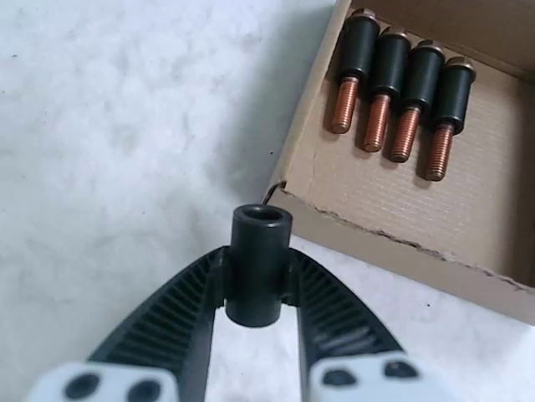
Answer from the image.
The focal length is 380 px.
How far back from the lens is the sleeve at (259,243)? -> 11.8 cm
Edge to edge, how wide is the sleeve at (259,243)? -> 2.0 cm
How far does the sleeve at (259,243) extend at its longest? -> 4.2 cm
